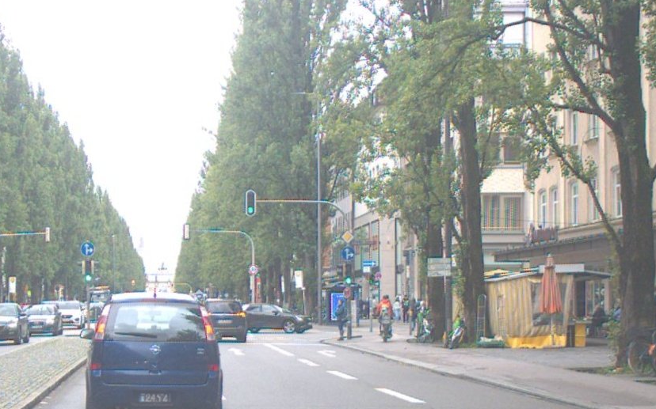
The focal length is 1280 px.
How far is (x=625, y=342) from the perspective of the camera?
28.7 m

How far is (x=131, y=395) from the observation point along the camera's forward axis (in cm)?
1441

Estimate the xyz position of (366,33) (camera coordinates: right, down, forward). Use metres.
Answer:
(1.46, -6.45, 51.96)

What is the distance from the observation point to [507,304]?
41.8 metres

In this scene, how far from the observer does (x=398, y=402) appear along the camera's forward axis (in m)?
20.0

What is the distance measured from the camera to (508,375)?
27.1 m

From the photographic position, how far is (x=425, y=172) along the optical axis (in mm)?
49863

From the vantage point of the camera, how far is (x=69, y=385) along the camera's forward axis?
74.2ft

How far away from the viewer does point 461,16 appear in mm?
27343

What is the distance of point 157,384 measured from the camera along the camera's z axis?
1444cm

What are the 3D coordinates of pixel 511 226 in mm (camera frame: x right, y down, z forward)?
(11339, 1361, 81836)
